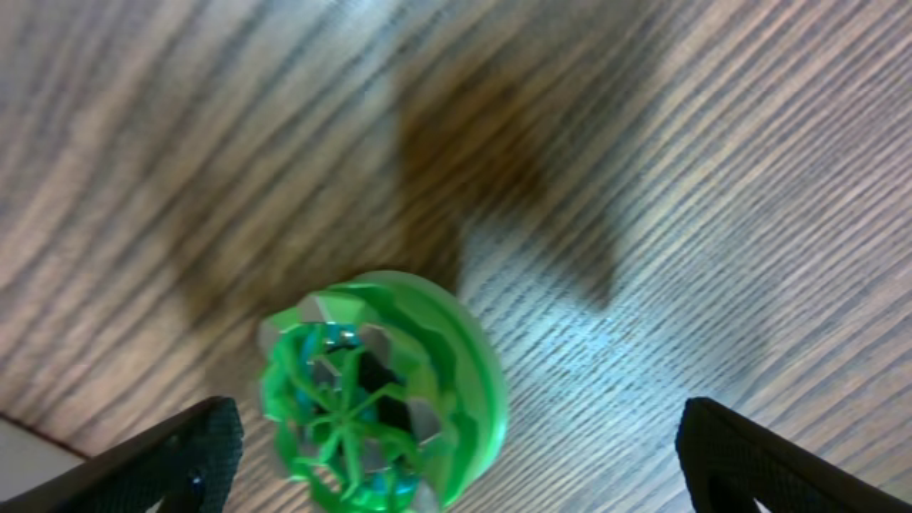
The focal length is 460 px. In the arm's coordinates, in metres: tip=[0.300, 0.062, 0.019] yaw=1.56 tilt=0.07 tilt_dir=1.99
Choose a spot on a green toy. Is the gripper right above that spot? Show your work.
Green toy: at (385, 385)
Where the gripper would land: (451, 424)
Offset right in the picture ≈ -0.012 m
Offset up in the picture ≈ 0.014 m
Picture right, in the arm's axes = (cos(yaw), sin(yaw)) = (cos(1.56), sin(1.56)) = (0.011, 1.000)
Picture up, in the arm's axes = (-sin(yaw), cos(yaw)) = (-1.000, 0.011)
Move = offset right * picture right + offset up * picture up = -0.012 * (0.011, 1.000) + 0.014 * (-1.000, 0.011) = (-0.014, -0.012) m
Target = tip + move = (0.300, 0.062) + (-0.014, -0.012) = (0.286, 0.050) m
Distance to move = sqrt((-0.014)^2 + (-0.012)^2) = 0.018 m
Lined up (within 0.02 m)? 0.018 < 0.02, so yes
